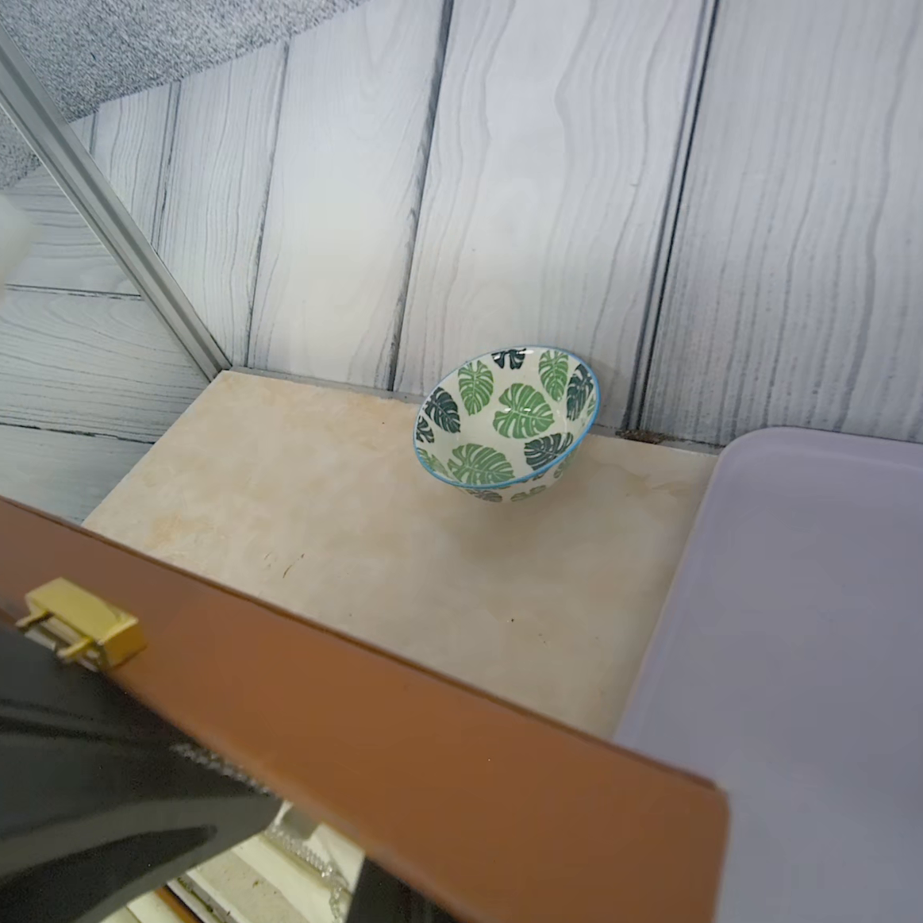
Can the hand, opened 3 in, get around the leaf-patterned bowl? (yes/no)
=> No
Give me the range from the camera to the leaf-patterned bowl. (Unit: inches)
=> Approx. 15.7 in
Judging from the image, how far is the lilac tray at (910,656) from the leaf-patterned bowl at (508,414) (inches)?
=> Approx. 9.9 in
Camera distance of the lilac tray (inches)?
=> Approx. 9.6 in
